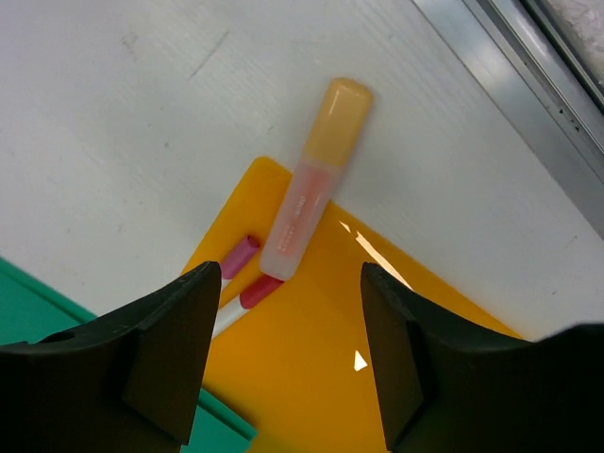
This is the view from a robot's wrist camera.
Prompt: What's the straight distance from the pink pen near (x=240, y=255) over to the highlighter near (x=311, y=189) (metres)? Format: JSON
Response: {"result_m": 0.062}

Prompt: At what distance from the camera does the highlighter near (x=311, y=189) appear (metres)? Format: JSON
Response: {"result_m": 0.197}

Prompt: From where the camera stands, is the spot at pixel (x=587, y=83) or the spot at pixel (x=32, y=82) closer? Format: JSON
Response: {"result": "spot at pixel (x=587, y=83)"}

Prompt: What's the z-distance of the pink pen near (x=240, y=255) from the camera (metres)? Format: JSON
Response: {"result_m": 0.224}

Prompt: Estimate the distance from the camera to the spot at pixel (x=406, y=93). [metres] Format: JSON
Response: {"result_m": 0.190}

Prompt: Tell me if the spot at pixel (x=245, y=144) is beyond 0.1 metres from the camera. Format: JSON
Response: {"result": true}

